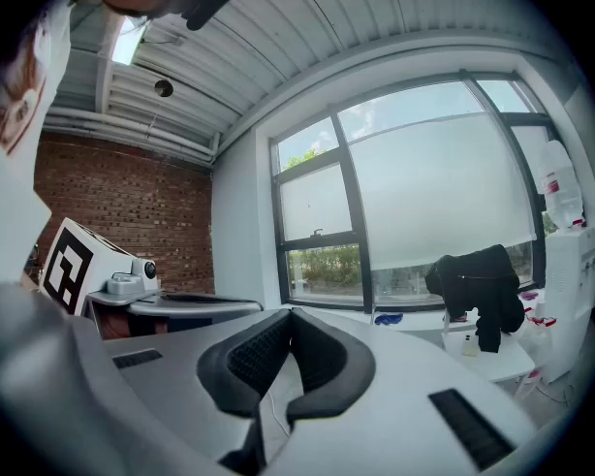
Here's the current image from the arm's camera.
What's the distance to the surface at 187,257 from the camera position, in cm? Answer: ~174.7 cm.
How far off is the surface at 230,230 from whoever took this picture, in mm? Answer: ~1792 mm.
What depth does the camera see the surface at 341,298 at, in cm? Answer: ~137.0 cm.
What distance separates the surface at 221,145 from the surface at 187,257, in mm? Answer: ~1753 mm.
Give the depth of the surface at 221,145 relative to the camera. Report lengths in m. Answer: ~1.881 m.
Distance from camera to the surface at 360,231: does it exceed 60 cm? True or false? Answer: True.
